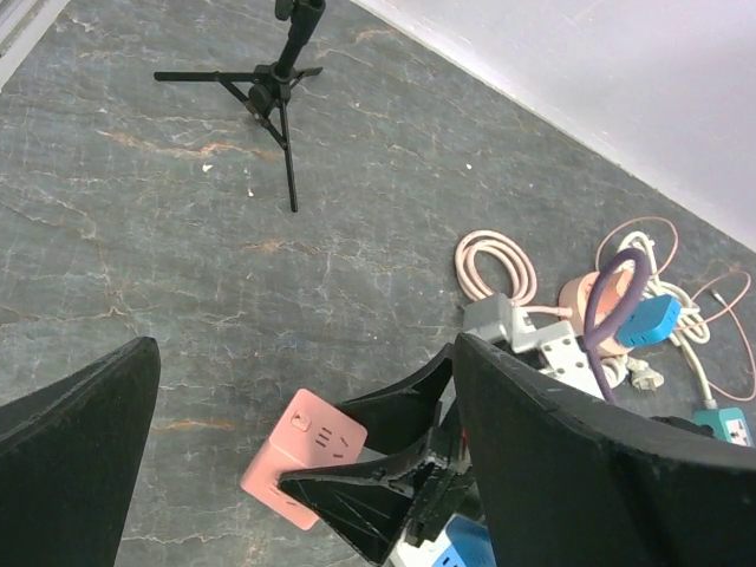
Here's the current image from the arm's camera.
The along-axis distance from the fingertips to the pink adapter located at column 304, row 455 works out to four centimetres.
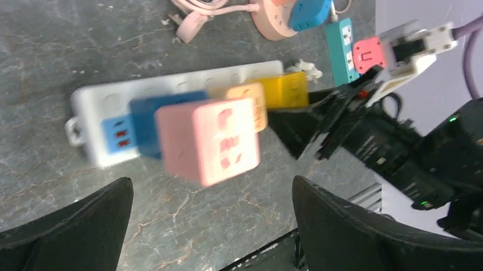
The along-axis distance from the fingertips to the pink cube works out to five centimetres.
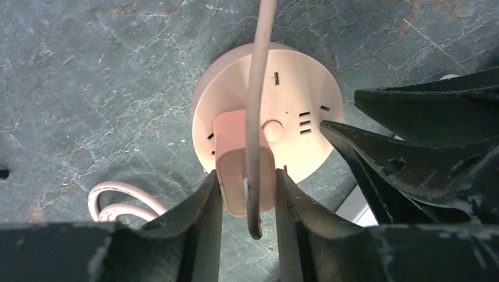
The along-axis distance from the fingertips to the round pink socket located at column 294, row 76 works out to four centimetres.
